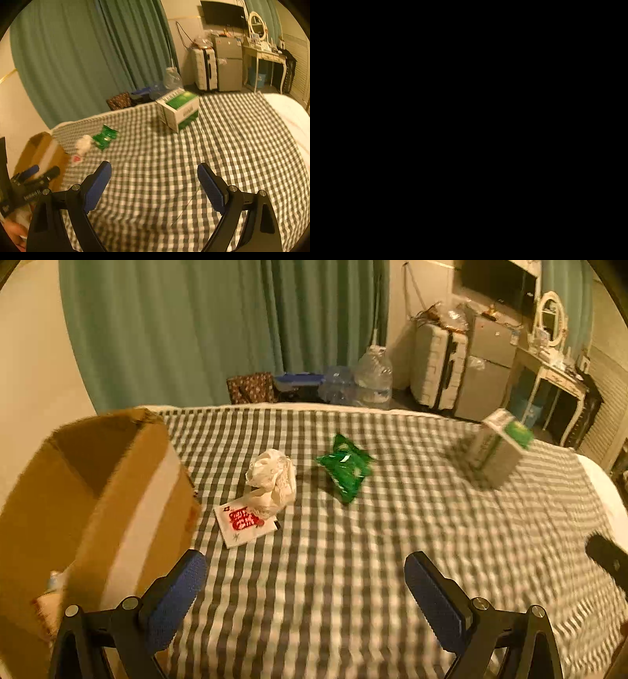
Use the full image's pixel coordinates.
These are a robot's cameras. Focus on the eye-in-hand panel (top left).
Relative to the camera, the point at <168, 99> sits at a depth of 30.1 centimeters.
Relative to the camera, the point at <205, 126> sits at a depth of 29.9 centimeters.
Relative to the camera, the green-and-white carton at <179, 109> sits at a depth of 26.6 centimeters.
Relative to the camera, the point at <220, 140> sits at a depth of 25.3 centimeters.
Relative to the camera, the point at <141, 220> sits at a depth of 18.2 centimeters.
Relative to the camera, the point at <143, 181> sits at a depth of 24.6 centimeters.
